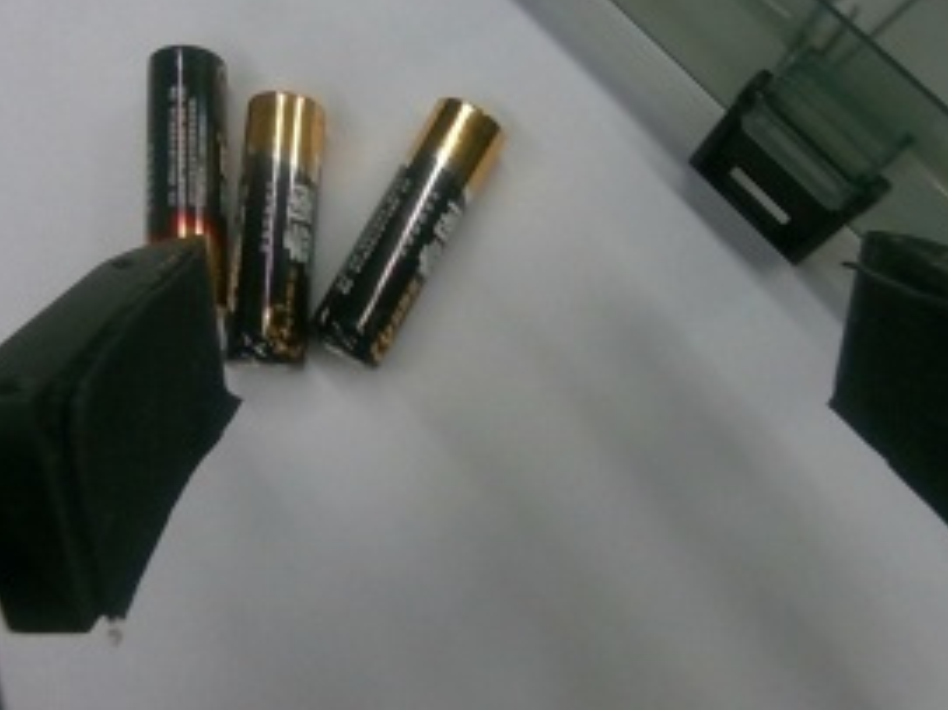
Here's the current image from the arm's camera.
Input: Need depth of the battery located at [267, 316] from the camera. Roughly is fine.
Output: 13 centimetres
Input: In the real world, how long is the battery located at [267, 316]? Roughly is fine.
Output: 5 centimetres
